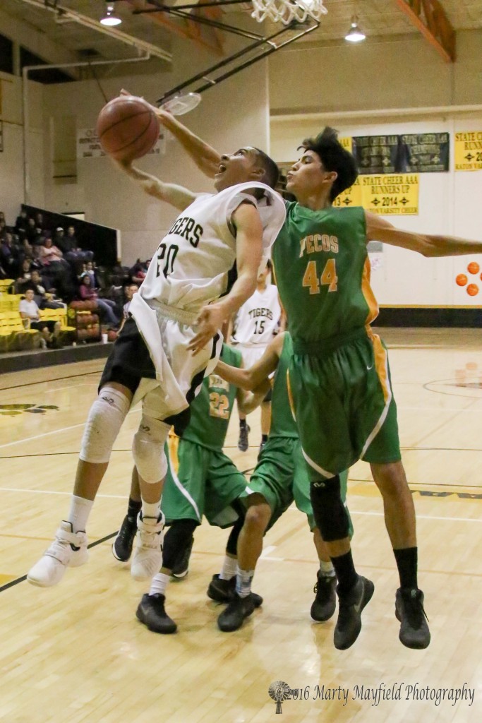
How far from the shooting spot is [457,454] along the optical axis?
7422 millimetres

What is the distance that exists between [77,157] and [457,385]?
44.7ft

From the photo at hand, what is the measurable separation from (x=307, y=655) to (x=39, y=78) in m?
21.3

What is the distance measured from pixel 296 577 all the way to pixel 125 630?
1.02 m

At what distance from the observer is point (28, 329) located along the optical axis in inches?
580

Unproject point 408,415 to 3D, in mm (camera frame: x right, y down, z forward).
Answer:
(1719, 555, 9414)

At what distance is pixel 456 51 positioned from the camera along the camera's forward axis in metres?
20.6

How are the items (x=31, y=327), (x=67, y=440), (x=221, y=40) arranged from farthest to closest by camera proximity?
(x=221, y=40)
(x=31, y=327)
(x=67, y=440)

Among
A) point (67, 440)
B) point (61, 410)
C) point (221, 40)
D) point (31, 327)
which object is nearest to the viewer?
point (67, 440)

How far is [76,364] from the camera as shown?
1481 cm

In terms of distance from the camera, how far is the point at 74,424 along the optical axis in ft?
29.3

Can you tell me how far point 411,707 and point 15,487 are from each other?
393 cm

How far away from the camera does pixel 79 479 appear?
3307mm

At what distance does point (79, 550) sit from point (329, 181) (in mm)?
1640

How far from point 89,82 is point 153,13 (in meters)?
6.33

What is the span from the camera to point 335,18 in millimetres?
19062

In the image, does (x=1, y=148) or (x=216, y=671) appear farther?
(x=1, y=148)

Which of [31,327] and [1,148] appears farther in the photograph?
[1,148]

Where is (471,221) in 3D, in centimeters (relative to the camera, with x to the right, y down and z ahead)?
(530, -322, 2108)

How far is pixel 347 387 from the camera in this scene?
328cm

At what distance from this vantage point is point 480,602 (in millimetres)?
4012

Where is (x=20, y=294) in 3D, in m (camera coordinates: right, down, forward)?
(-3.80, -1.16, 15.79)

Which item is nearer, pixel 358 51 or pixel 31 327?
pixel 31 327
